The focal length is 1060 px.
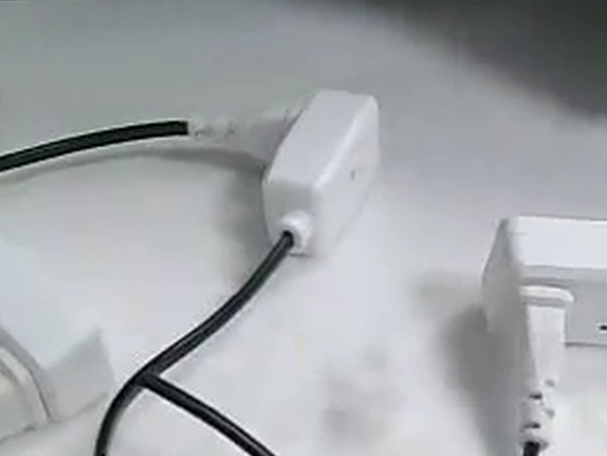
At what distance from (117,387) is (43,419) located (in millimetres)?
21

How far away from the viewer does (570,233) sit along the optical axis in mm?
263

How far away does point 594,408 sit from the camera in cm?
23.8

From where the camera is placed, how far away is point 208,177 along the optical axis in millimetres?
310

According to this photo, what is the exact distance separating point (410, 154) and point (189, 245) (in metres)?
0.07

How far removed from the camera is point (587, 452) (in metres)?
0.23

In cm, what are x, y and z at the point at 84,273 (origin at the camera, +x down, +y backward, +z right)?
(1.2, -28.0, -5.9)

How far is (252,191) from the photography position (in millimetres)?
305

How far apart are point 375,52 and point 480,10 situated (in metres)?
0.04

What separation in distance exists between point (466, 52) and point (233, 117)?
3.54 inches

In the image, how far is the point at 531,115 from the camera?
0.33m

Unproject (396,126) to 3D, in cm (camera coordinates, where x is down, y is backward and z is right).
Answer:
(-3.1, -32.8, 2.8)

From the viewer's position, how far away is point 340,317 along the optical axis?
0.27m

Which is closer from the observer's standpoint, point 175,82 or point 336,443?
point 336,443

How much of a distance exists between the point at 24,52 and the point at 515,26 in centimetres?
16.8

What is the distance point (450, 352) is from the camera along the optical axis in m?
0.26

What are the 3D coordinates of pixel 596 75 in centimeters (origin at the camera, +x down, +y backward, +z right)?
(-4.7, -34.8, 9.1)

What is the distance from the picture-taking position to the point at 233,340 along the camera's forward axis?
259 millimetres

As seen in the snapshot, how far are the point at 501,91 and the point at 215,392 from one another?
0.15 metres
